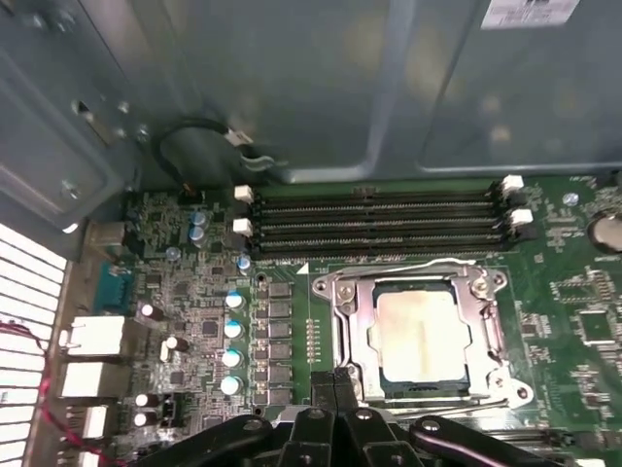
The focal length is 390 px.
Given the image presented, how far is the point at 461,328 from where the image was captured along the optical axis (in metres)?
0.188

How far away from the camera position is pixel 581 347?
19.0 cm

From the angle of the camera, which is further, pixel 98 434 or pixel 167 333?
pixel 167 333

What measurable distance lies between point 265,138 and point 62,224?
0.330ft

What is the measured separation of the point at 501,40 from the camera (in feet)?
0.463

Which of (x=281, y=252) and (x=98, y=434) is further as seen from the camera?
(x=281, y=252)

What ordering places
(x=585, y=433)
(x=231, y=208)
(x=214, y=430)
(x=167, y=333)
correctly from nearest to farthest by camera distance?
(x=214, y=430) → (x=585, y=433) → (x=167, y=333) → (x=231, y=208)

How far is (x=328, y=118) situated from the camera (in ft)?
0.599

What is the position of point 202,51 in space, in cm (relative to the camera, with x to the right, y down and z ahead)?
(-4.0, -7.0, 14.4)

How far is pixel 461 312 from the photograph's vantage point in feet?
0.625

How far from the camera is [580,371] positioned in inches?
7.30

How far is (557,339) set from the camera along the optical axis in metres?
0.192

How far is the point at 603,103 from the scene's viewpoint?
0.574ft

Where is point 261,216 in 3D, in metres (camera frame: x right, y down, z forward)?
(-0.026, -0.012, 0.215)

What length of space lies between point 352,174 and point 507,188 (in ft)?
0.278

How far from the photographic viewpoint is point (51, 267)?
16.5cm

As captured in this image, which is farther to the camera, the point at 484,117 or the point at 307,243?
the point at 307,243

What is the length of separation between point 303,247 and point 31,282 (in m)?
0.124

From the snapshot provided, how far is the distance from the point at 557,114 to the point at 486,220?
0.062m

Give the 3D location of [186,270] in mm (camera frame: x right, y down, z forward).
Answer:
(-67, 18, 210)

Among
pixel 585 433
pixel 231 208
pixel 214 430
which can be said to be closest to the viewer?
pixel 214 430

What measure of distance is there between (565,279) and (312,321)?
0.136m

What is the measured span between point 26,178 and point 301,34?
0.369 ft
